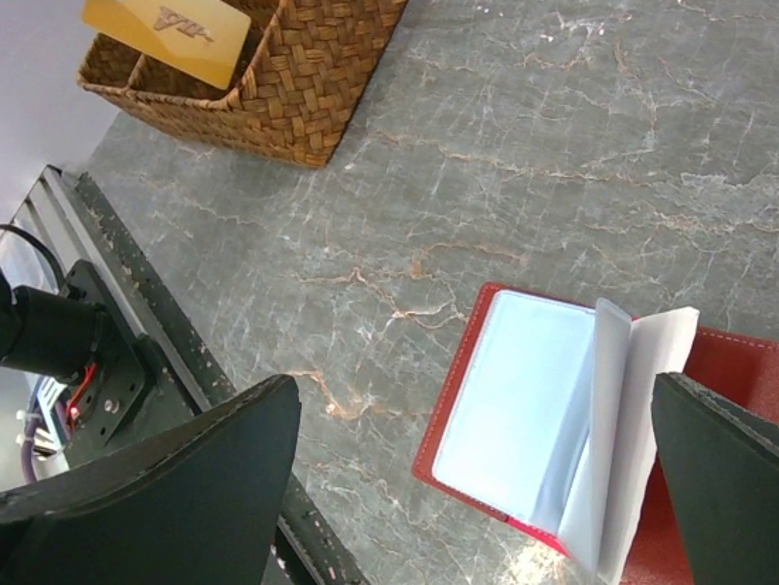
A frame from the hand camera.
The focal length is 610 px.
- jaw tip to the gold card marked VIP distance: 357 millimeters.
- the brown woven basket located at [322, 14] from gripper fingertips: 321 millimeters.
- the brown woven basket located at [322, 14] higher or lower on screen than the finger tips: Higher.
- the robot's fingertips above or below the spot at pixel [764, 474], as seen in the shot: Above.
